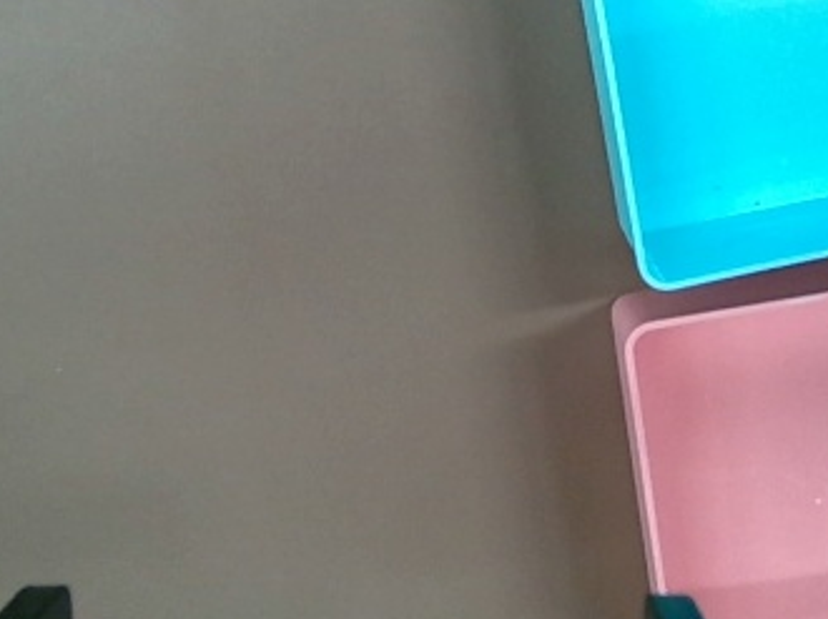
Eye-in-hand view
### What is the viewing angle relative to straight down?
Roughly 14°.

